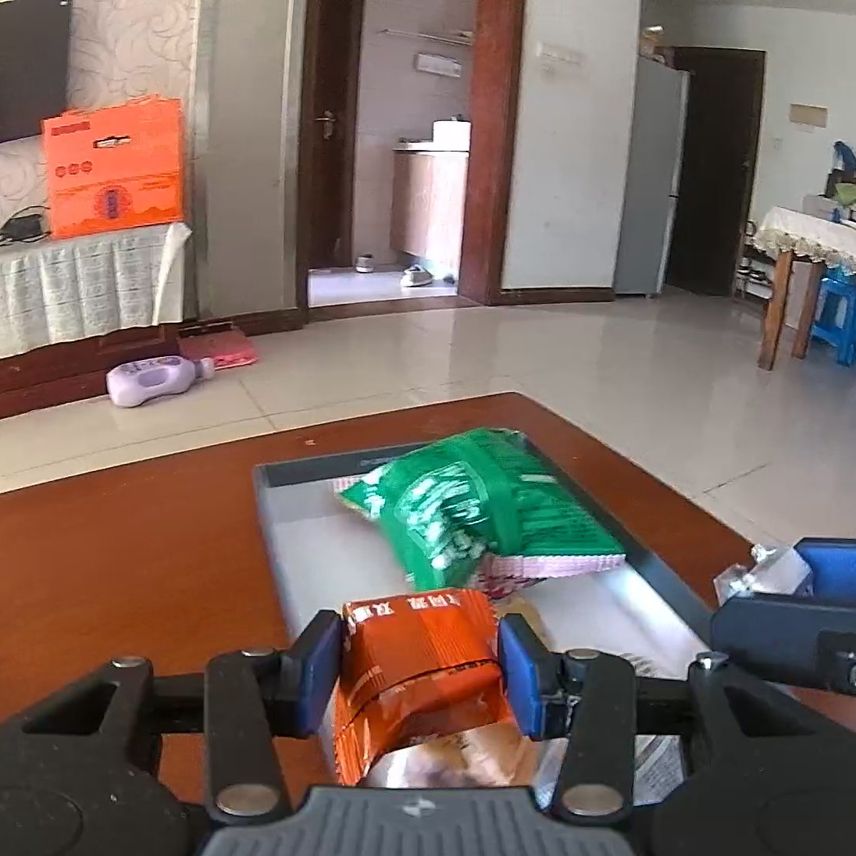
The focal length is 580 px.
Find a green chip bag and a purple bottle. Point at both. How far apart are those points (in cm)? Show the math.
Green chip bag: at (468, 509), depth ~ 25.0 cm
Purple bottle: at (138, 382), depth ~ 151.8 cm
Offset across the image ~ 89.8 cm
Depth offset = 151.8 - 25.0 = 126.8 cm
Straight-line distance = sqrt(offset across the image**2 + depth offset**2) = sqrt(89.8**2 + 126.8**2) = 155.4 cm
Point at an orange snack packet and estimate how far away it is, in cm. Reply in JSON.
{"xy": [420, 675], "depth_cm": 11.6}
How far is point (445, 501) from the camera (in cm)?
24.7
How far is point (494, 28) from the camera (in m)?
2.00
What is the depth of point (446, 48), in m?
2.94
